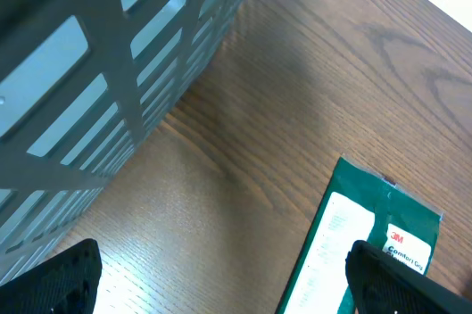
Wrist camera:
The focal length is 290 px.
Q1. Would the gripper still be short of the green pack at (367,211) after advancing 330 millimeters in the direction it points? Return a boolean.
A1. False

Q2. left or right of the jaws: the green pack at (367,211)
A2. right

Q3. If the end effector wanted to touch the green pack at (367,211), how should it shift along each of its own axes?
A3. Right by 153 millimeters; down by 116 millimeters; forward by 175 millimeters

